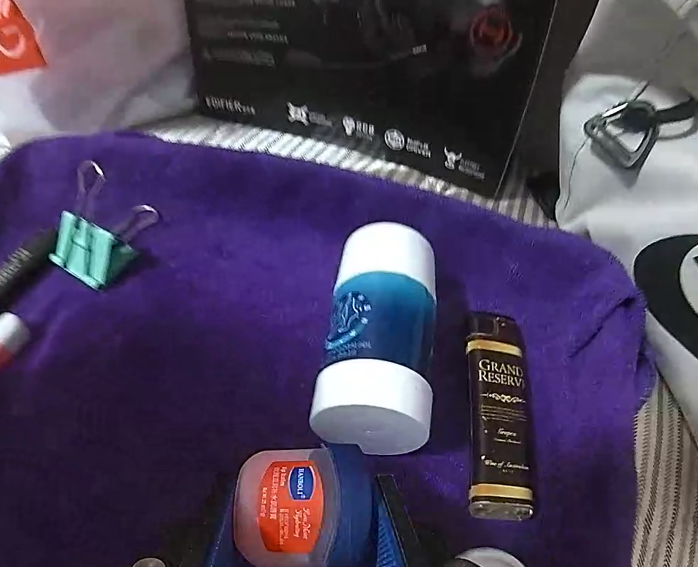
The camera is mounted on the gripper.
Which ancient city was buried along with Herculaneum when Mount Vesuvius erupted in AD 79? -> The Roman city of Pompeii was buried in that eruption.
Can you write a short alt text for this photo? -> Assorted small household items lie on a purple towel in front of a black Edifier box.
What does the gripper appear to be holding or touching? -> A small jar with an orange-red label
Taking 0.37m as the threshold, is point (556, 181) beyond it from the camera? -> No.
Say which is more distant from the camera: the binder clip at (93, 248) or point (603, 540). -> The binder clip at (93, 248).
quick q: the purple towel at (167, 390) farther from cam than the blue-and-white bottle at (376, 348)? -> Yes.
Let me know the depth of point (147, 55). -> 0.245m.
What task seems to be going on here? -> A gripper seems to be picking up or placing small items on a cloth.
